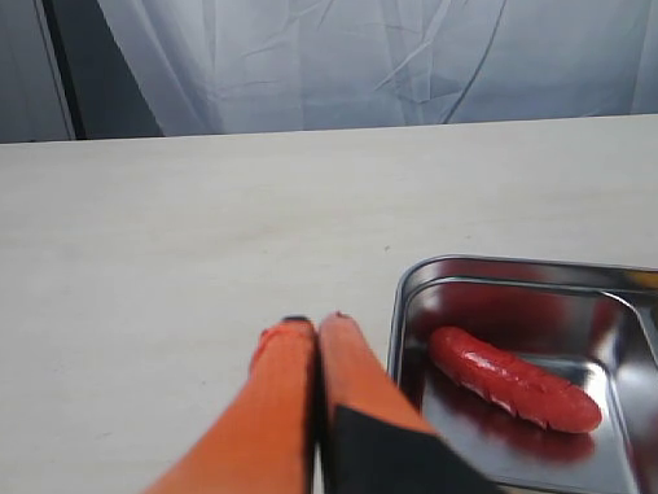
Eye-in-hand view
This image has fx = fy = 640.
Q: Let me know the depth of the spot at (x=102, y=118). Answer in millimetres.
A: Approximately 1060 mm
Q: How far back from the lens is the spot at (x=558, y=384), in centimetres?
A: Approximately 34.9 cm
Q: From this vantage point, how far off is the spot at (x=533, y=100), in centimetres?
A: Approximately 77.4 cm
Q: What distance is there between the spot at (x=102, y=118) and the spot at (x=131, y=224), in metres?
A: Approximately 0.599 m
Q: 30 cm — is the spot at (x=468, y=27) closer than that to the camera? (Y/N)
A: N
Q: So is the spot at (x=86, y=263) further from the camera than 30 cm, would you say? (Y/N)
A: Y
